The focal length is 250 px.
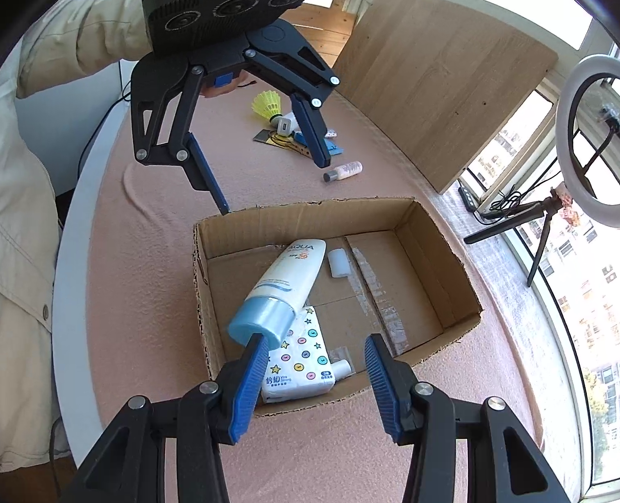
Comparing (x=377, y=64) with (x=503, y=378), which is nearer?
(x=503, y=378)

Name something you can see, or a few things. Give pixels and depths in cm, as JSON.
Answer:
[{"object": "tissue pack", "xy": [302, 359], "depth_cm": 17.3}, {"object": "white tube", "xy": [341, 368], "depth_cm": 20.1}, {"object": "open cardboard box", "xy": [437, 252], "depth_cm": 27.3}, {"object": "white charger", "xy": [283, 124], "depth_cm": 40.4}, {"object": "white AQUA sunscreen bottle", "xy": [289, 272], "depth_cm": 20.3}, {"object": "yellow shuttlecock", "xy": [267, 102], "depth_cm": 42.2}]

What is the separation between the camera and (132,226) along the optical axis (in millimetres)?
258

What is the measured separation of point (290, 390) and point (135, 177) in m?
0.358

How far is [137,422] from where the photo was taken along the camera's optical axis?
0.162 ft

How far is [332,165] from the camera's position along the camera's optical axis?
0.401m

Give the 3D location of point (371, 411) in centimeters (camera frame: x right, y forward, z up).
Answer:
(5.9, 20.1, -15.1)

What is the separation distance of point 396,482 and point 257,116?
61.9 centimetres

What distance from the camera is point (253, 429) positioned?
0.172 meters

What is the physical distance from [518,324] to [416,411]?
1.351ft

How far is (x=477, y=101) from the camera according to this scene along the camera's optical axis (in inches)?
12.99

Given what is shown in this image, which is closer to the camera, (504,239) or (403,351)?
(403,351)

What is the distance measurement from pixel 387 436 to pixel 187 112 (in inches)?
12.21

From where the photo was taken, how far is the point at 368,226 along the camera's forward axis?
0.310 metres

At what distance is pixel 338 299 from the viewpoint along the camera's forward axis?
261mm

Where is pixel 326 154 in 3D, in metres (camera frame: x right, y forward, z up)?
(0.012, 0.170, 0.069)

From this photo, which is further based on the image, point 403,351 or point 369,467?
point 403,351

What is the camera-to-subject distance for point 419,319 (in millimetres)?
266
